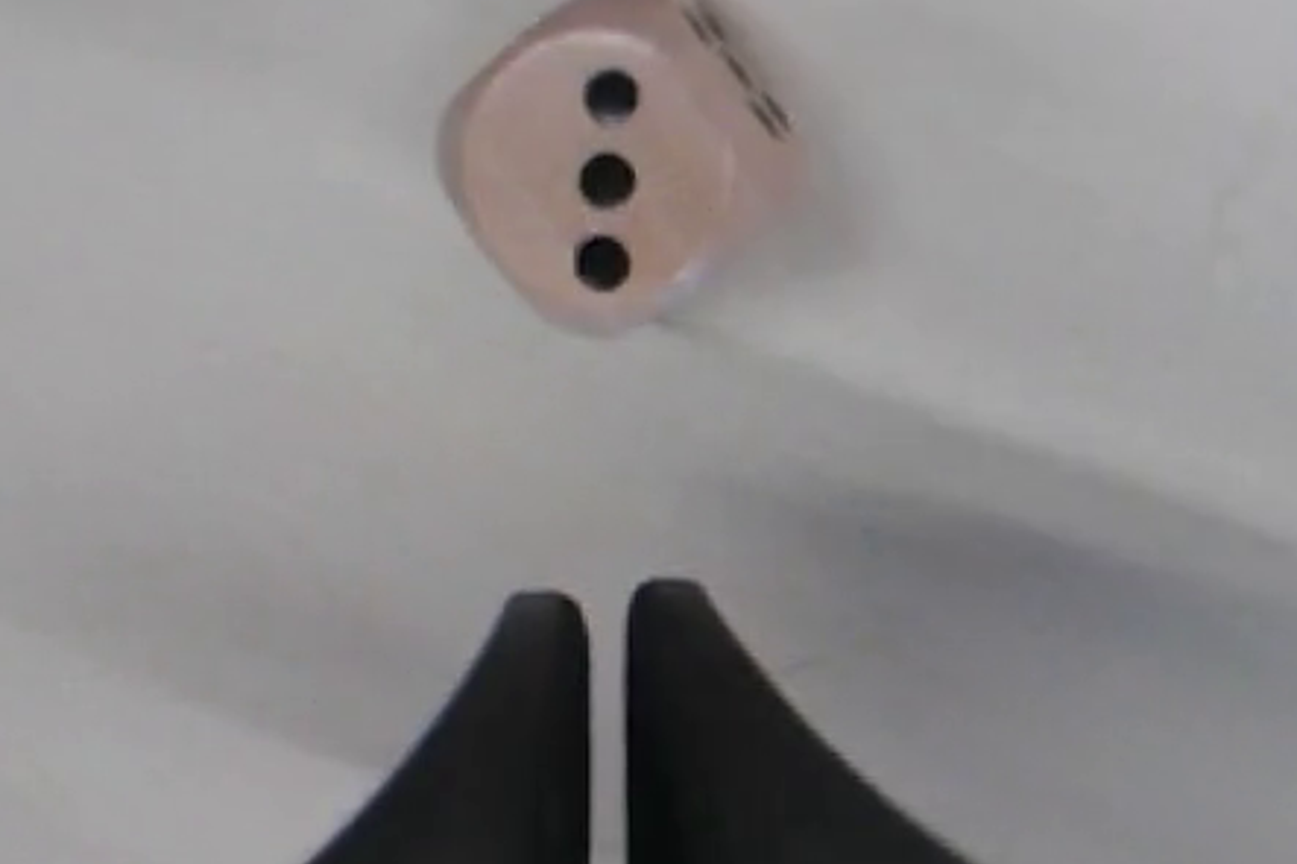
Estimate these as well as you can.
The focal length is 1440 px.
How far should the jaws open to grab the die at pixel [616, 150] (inches)? Answer: Approximately 1.2 inches.
If I'm looking through this camera, how far away is the die at pixel [616, 150] (inches)? Answer: Approximately 5.5 inches.
